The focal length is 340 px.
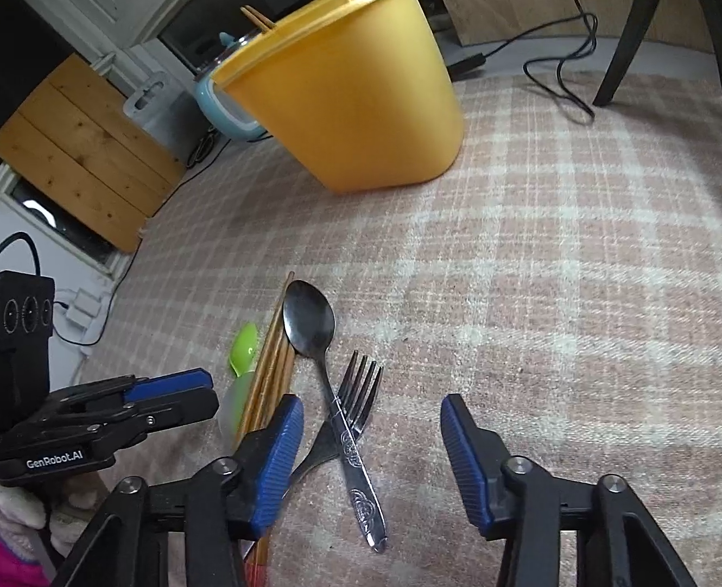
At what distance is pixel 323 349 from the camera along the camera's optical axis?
0.194 metres

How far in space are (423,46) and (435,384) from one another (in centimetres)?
18.9

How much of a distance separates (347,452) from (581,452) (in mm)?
111

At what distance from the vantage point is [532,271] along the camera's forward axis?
0.507 ft

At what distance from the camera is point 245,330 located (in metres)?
0.239

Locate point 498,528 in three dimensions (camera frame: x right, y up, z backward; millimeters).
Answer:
(30, -52, -56)

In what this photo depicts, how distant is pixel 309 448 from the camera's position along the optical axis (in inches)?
6.65

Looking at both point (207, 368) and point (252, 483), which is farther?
point (207, 368)

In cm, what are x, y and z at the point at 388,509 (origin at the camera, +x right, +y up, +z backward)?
(1.2, -9.9, -13.1)

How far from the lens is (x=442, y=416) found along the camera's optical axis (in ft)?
0.361

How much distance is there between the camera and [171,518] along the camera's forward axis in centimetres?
5.8

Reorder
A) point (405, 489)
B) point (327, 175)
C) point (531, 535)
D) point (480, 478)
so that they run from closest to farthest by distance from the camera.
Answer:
point (531, 535), point (480, 478), point (405, 489), point (327, 175)

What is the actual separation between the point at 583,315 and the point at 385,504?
129mm

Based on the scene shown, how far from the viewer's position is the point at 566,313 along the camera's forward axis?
5.33 inches

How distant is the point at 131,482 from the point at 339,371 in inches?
5.21

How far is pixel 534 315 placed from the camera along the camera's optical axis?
14.3 centimetres

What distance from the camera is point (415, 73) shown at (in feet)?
0.522

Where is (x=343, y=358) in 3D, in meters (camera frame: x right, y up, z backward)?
(-0.010, -0.037, -0.187)

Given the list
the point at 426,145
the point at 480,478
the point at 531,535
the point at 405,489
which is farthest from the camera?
the point at 426,145

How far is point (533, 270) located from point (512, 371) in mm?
55

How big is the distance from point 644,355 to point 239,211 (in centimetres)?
38.3

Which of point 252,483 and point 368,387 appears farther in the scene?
point 368,387

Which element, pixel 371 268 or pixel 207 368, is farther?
pixel 207 368
